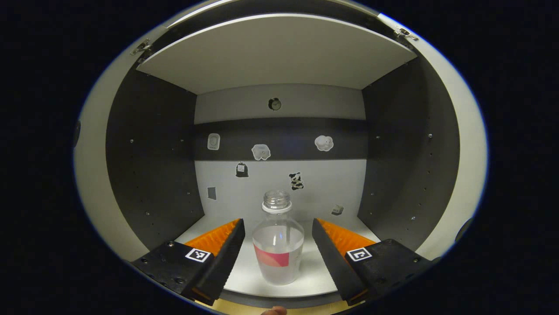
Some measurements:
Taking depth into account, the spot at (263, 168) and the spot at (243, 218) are 0.19 m apart.
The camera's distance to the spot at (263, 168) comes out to 0.35 m.
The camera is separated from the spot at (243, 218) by 0.38 m.
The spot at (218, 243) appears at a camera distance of 0.09 m.
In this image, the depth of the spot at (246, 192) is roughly 0.36 m.
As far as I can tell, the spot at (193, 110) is 0.34 m from the camera.
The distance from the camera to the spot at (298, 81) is 0.30 m.
